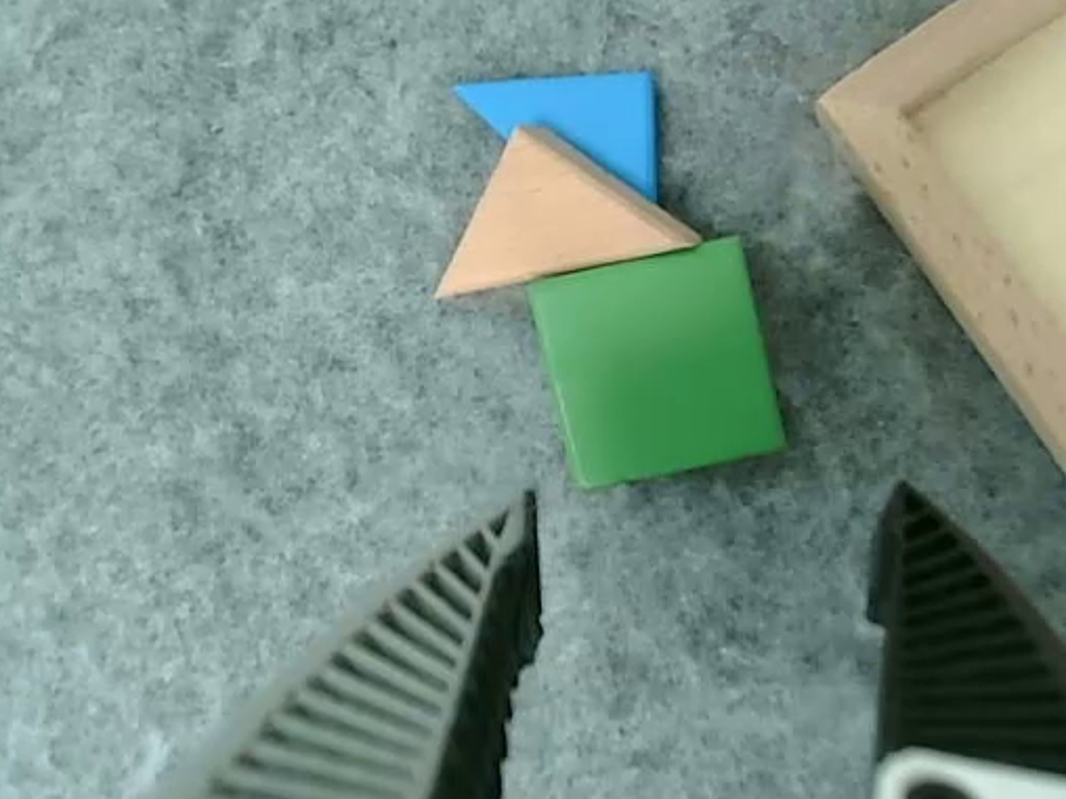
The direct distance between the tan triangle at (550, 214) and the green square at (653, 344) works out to 1 in.
